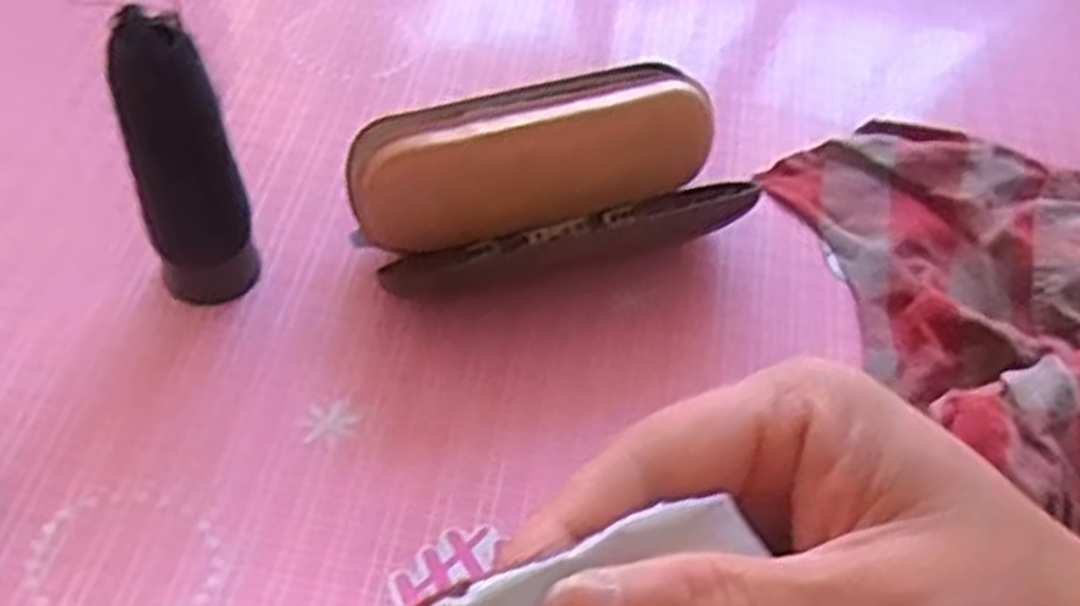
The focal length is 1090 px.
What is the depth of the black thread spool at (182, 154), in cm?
38.4
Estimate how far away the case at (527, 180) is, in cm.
45.4
